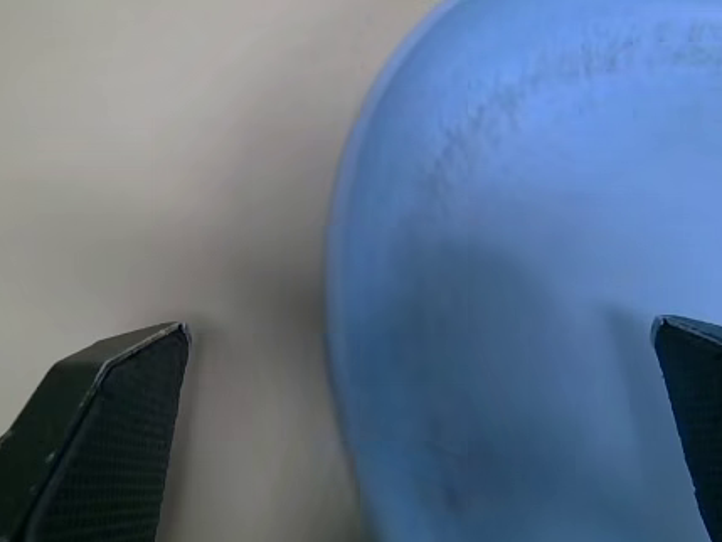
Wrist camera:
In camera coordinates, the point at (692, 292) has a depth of 5.2 in.
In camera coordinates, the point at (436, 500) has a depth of 4.0 in.
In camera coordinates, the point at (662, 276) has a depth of 5.3 in.
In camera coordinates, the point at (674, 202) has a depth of 5.7 in.
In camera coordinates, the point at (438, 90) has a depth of 4.8 in.
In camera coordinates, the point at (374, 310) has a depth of 4.4 in.
